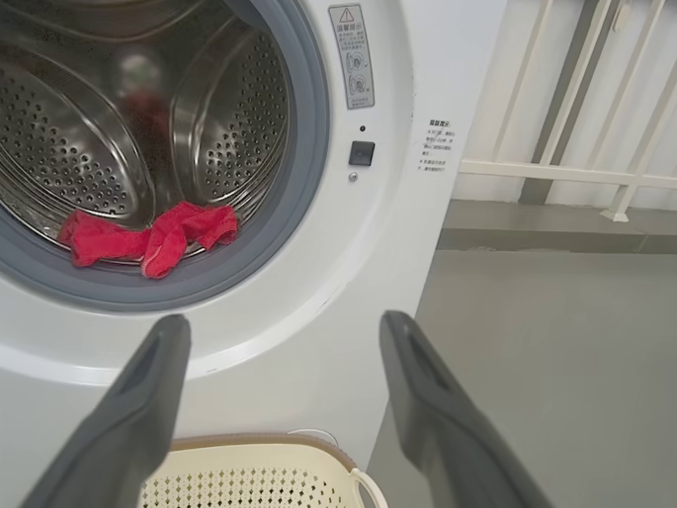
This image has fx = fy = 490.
Find the depth of the spot at pixel column 402, row 80.
(a) 73.1 centimeters
(b) 41.1 centimeters
-> b
Please identify which of the spot at pixel column 573, row 323 and the spot at pixel column 339, row 186 is nearest the camera.
(a) the spot at pixel column 339, row 186
(b) the spot at pixel column 573, row 323
-> a
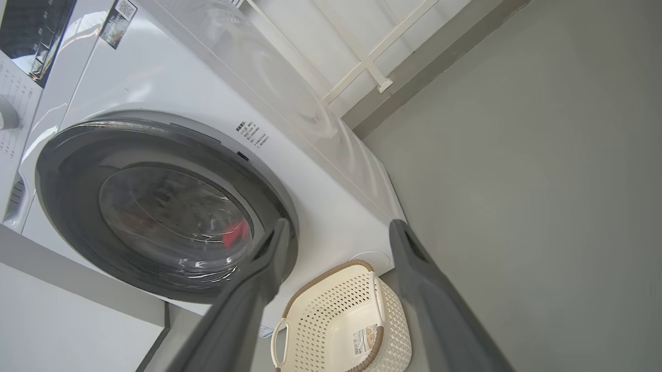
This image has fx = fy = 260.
Find the depth of the spot at pixel column 213, row 87.
(a) 53.8 centimeters
(b) 79.5 centimeters
(c) 36.4 centimeters
(d) 117.4 centimeters
-> c
Please identify which of the spot at pixel column 86, row 197 and the spot at pixel column 154, row 234 is nearest the camera.
(a) the spot at pixel column 86, row 197
(b) the spot at pixel column 154, row 234
-> a
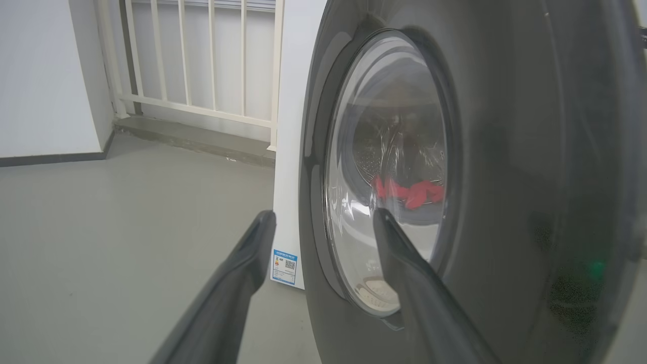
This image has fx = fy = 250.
Find the depth of the spot at pixel column 103, row 32.
(a) 557.1 centimeters
(b) 270.1 centimeters
(c) 131.0 centimeters
-> c
Please identify which of the spot at pixel column 65, row 351 and the spot at pixel column 67, row 296 is nearest the camera.
(a) the spot at pixel column 67, row 296
(b) the spot at pixel column 65, row 351
-> b
